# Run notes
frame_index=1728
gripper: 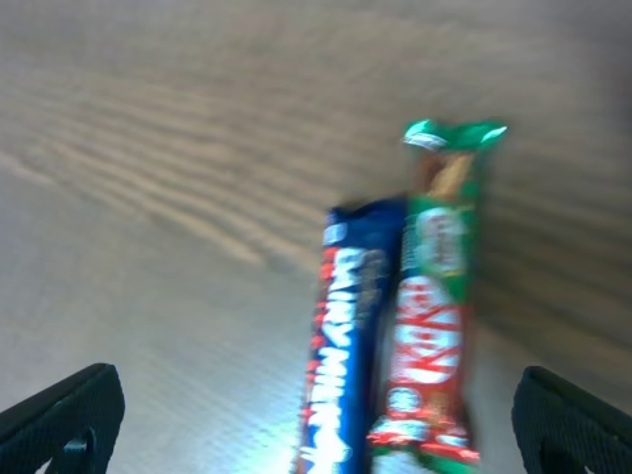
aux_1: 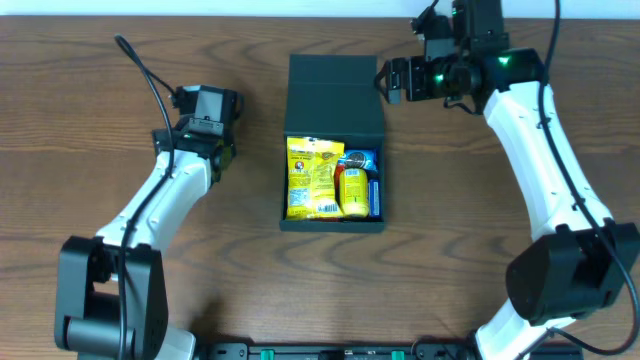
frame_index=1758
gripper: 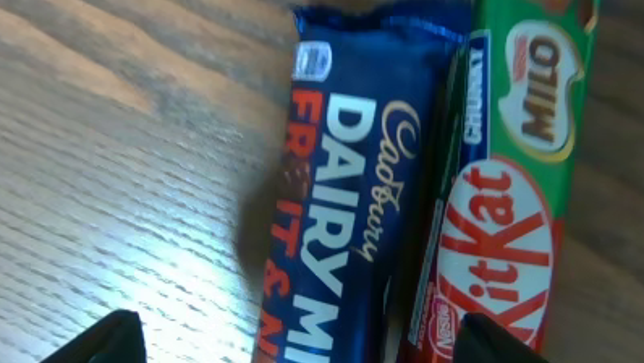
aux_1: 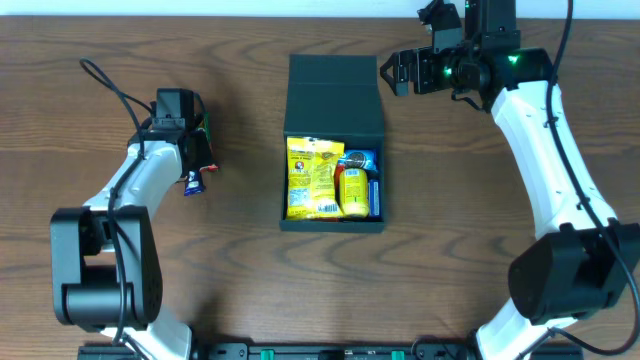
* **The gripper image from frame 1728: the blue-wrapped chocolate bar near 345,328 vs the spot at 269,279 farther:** the spot at 269,279
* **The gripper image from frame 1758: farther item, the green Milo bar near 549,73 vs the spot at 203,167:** the spot at 203,167
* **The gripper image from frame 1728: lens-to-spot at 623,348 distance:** 16.1 cm
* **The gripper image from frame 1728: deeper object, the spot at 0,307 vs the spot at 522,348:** the spot at 0,307
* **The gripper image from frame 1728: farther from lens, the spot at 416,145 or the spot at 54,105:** the spot at 54,105
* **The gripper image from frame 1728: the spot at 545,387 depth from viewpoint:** 8.3 cm
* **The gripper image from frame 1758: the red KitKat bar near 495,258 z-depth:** 10.8 cm
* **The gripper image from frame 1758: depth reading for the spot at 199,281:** 13.3 cm
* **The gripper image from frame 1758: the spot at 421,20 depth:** 10.8 cm
